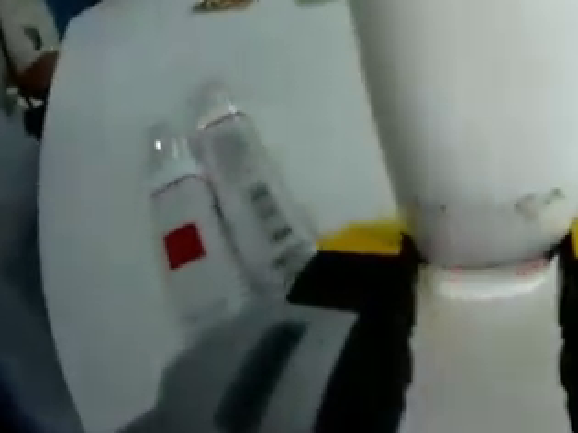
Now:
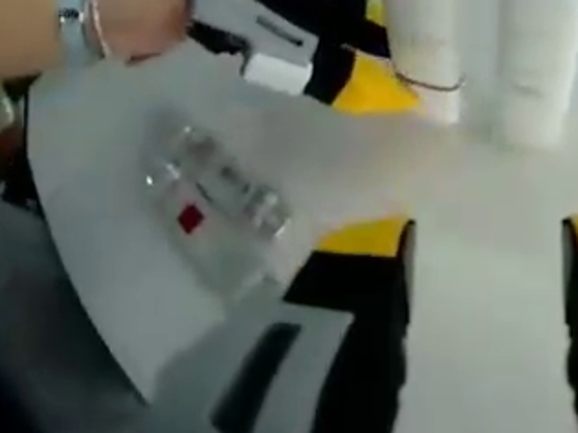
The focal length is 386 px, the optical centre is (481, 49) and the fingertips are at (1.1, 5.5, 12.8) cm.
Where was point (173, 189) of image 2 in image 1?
[178, 187]
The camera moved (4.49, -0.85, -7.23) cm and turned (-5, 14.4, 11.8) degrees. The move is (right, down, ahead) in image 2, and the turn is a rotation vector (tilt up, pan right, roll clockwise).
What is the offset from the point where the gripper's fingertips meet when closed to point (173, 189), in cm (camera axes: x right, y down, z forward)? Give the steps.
In image 1: (178, 187)
Lens distortion: too large to triangulate
Depth: about 14.8 cm
Right of the camera: about -16.7 cm
Down from the camera: about 7.6 cm
From the fingertips = (right, down, depth) - fingertips = (-16.7, 7.6, 14.8) - (1.1, 5.5, 12.8) = (-17.8, 2.1, 2.0) cm
Would closing now pinch that exact spot? no
